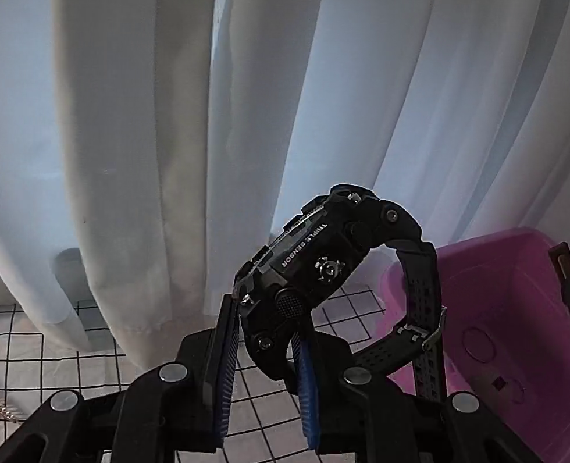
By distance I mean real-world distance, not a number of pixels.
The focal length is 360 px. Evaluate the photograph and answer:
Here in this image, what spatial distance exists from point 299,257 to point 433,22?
323mm

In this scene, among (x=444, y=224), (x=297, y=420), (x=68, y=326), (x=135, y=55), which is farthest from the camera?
(x=444, y=224)

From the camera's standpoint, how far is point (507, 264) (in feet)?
1.549

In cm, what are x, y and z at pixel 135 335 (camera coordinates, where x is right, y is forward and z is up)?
(-15.2, 33.5, -10.8)

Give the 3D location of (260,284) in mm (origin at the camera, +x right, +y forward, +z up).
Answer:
(-8, 111, -16)

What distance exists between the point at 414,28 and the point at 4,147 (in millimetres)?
353

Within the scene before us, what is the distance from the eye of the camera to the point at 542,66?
0.341m

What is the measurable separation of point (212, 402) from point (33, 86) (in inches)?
12.19

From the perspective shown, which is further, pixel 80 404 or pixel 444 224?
pixel 444 224

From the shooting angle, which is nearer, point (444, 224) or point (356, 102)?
point (356, 102)

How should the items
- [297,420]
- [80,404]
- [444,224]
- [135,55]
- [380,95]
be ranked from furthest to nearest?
[444,224], [297,420], [380,95], [135,55], [80,404]

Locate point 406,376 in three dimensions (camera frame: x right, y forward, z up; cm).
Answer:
(10.4, 27.5, -12.3)

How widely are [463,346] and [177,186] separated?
48.5cm

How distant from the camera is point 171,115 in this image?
0.220 meters

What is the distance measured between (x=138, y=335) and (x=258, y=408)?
15.7cm

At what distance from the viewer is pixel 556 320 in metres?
0.426

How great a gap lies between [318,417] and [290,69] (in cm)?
23.4

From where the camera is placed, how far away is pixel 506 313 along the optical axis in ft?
1.665

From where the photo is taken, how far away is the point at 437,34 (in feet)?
1.010

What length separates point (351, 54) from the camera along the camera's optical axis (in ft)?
0.953

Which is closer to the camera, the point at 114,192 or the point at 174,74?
the point at 174,74

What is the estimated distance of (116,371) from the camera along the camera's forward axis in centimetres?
35.5

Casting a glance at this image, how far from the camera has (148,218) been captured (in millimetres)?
265
